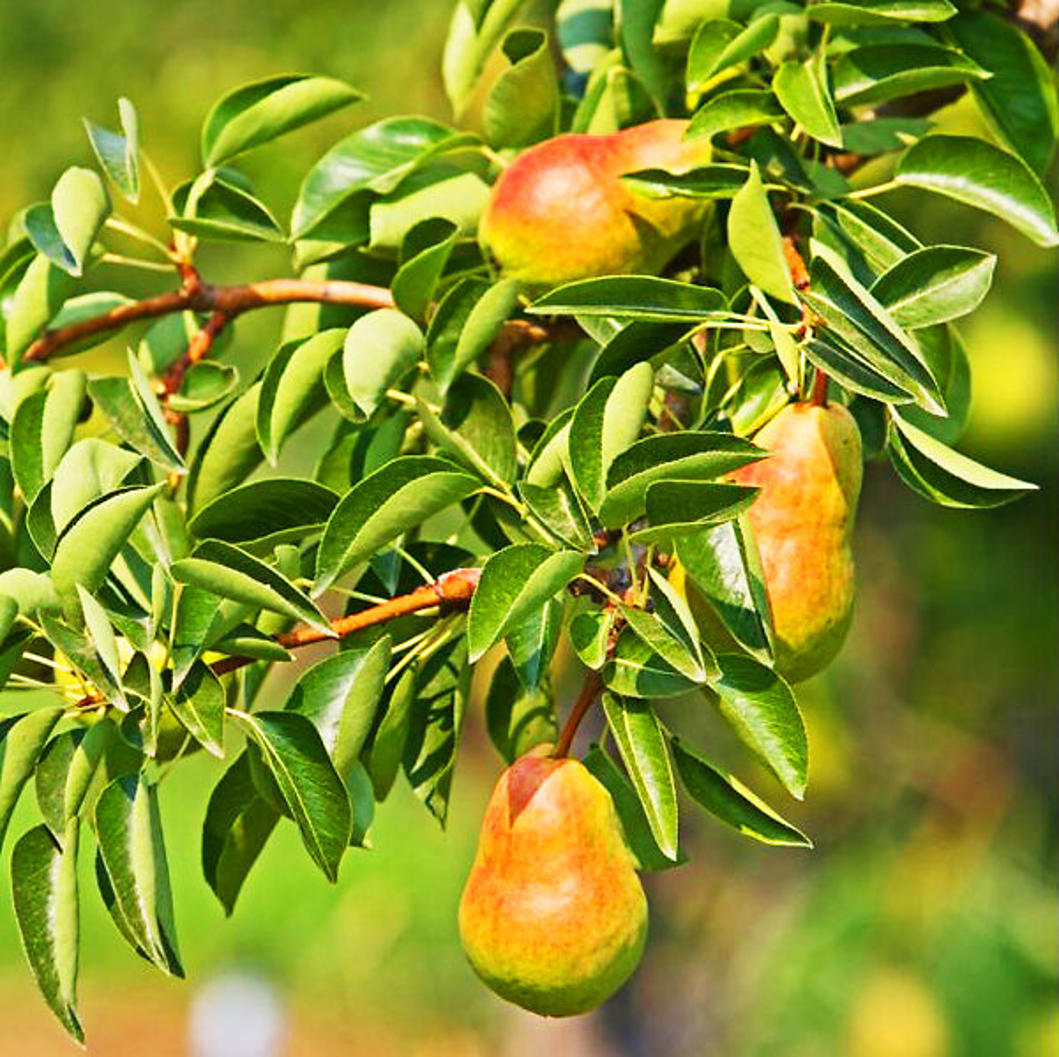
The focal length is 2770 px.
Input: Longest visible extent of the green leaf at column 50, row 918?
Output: Probably 7.4 cm.
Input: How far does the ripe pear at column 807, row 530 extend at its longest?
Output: Around 9.4 cm long.
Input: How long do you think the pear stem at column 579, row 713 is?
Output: Best guess, 3.2 cm.
